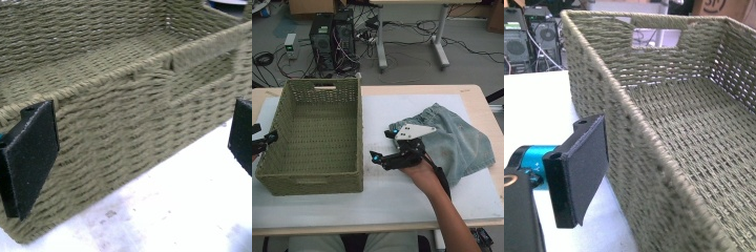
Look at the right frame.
**Question:** Of the point at (671, 82) and the point at (507, 23), which has the smaller depth?
(A) the point at (507, 23)
(B) the point at (671, 82)
**Answer:** B

**Question:** Is the point at (622, 159) nearer the camera than the point at (694, 41), or is it the reverse?
(A) the point at (622, 159)
(B) the point at (694, 41)
**Answer:** A

**Question:** What's the camera's distance to the point at (547, 22)?
(A) 1476 millimetres
(B) 6950 millimetres
(C) 3203 millimetres
(D) 680 millimetres
**Answer:** A

**Question:** How far away does the point at (685, 135) sit from the point where this was shot?
(A) 302 millimetres
(B) 195 millimetres
**Answer:** A

**Question:** Under 600 millimetres from the camera, the point at (699, 146)?
(A) No
(B) Yes
**Answer:** B

